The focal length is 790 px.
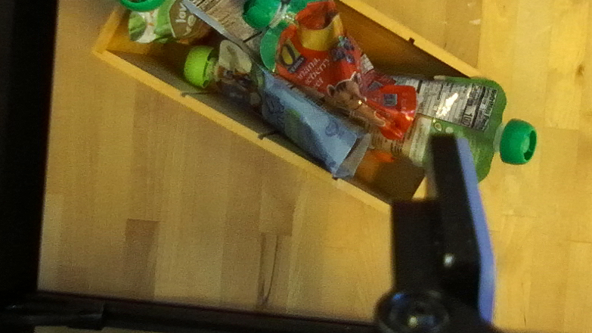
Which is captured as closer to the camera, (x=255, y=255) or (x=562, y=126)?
(x=562, y=126)

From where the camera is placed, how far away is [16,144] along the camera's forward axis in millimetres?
917

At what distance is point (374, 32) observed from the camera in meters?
0.61

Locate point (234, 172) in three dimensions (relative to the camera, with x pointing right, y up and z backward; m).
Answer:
(-0.050, -0.004, -0.675)

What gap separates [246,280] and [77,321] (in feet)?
0.46

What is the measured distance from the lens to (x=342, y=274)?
66.7 cm

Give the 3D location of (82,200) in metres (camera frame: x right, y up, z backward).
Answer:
(-0.180, -0.027, -0.702)

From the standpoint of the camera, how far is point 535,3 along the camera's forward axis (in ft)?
2.02

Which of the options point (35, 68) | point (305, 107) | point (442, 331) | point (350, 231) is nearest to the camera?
point (442, 331)

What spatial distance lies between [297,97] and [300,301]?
19.2 cm

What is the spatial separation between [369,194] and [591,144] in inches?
7.34

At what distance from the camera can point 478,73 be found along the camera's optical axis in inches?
22.66

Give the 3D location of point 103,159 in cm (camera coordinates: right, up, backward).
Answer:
(-16.2, 0.7, -69.5)

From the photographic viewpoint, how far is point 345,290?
2.192ft

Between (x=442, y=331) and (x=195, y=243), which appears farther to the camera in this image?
(x=195, y=243)

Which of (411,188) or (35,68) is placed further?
(35,68)

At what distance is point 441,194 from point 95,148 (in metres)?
0.60

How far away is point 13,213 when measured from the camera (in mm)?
924

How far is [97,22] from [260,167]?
186 mm

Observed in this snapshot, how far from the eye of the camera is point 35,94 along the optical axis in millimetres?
949

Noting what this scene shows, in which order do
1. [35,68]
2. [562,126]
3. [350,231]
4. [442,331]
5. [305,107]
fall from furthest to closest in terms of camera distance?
[35,68], [350,231], [562,126], [305,107], [442,331]

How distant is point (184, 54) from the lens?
2.080 ft

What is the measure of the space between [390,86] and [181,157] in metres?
0.21
